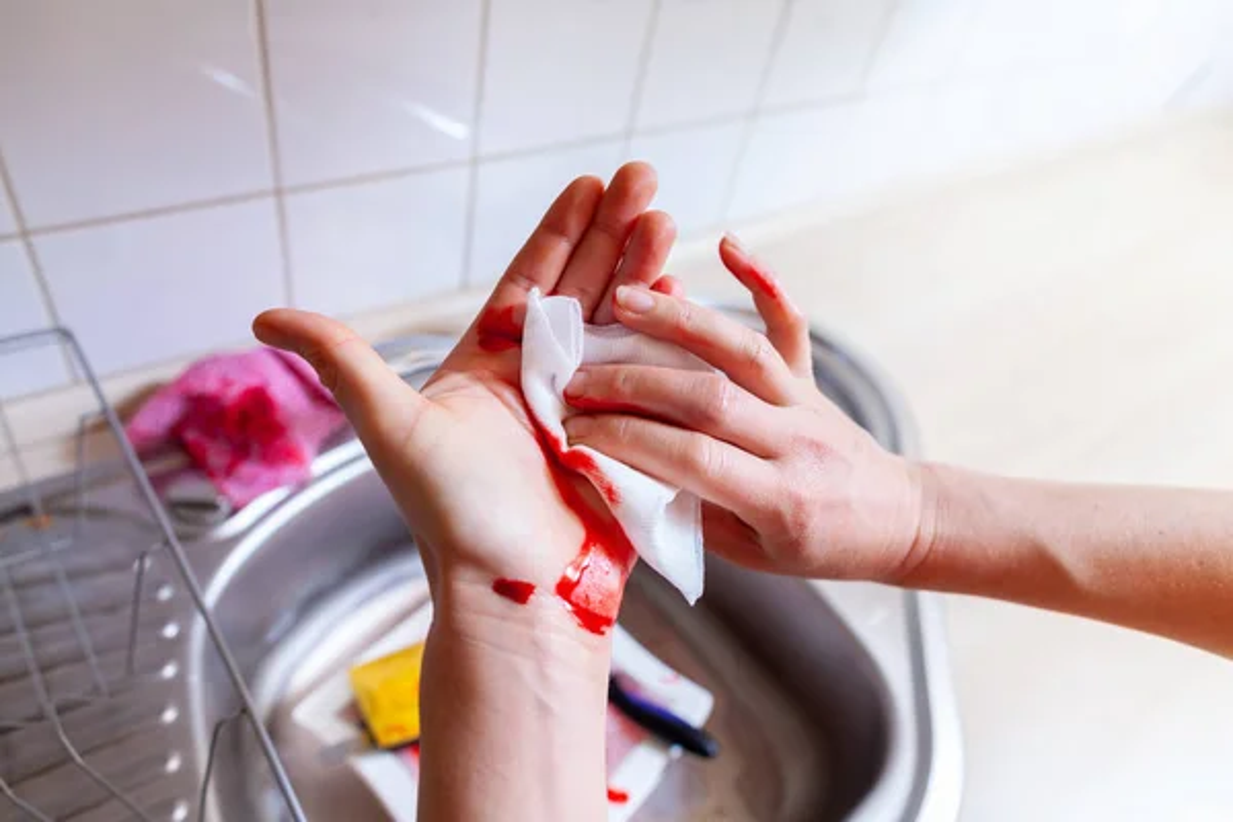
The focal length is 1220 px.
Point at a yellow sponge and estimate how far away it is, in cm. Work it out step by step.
Pixel: (391, 695)
Endpoints: (389, 746), (391, 654)
Size in the image = √((391 − 389)² + (746 − 654)²) = 92 px
Physical size ≈ 6.5 cm
Depth = focal length × physical size / size in the image = 1220 × 6.5 / 92 = 86.2 cm
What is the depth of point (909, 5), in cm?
111.7
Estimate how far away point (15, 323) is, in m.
0.808
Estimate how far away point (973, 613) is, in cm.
91.9
